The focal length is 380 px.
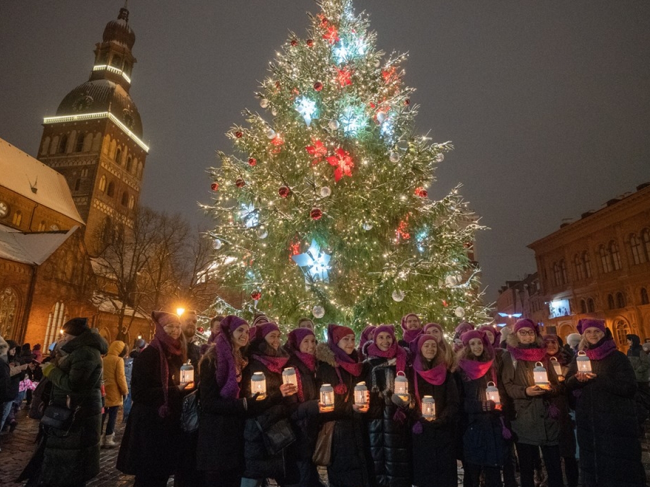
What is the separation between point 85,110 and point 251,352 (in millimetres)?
55073

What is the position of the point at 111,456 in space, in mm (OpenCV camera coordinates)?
(-3623, 3616, 6447)

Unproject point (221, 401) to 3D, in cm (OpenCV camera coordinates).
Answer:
(-88, 134, 323)

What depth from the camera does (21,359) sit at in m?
8.78

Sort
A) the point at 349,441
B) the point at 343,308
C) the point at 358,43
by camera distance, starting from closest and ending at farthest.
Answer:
the point at 349,441
the point at 343,308
the point at 358,43

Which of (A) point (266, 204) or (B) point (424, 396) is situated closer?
(B) point (424, 396)

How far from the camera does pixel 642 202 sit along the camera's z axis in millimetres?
29188

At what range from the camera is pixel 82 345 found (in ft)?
12.3

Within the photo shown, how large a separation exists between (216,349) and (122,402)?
538 cm

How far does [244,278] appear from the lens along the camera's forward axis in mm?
8779

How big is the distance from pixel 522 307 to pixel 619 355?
196ft

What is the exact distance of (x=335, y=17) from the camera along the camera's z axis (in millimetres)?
9665

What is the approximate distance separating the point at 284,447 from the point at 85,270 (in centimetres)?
3048

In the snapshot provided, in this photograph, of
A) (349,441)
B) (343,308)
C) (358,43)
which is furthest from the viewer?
(358,43)

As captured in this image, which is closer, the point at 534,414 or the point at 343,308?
the point at 534,414

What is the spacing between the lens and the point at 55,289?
1000 inches

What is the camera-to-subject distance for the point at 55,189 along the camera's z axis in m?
38.4

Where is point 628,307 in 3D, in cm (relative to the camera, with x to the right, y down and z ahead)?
(2391, 502, 3030)

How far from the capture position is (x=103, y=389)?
689cm

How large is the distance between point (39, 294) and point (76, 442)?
26001 mm

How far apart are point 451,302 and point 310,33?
7.63m

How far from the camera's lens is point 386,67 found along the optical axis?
31.4 ft

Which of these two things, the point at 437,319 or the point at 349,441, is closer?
the point at 349,441
